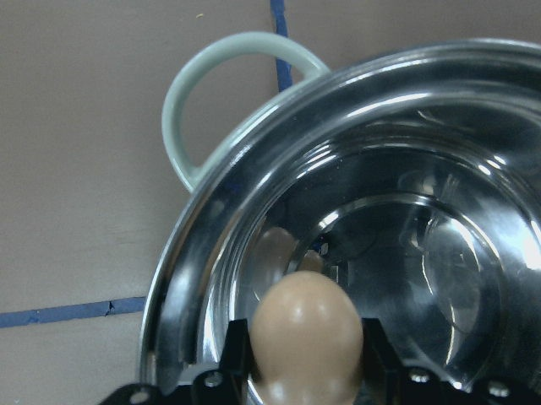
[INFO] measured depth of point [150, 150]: 10.6 inches
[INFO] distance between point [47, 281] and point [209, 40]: 7.9 inches
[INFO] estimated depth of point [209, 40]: 10.6 inches
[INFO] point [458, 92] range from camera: 5.9 inches
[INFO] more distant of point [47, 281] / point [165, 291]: point [47, 281]
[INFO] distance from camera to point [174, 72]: 10.6 inches
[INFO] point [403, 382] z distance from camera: 4.3 inches
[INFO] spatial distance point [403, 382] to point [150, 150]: 8.6 inches
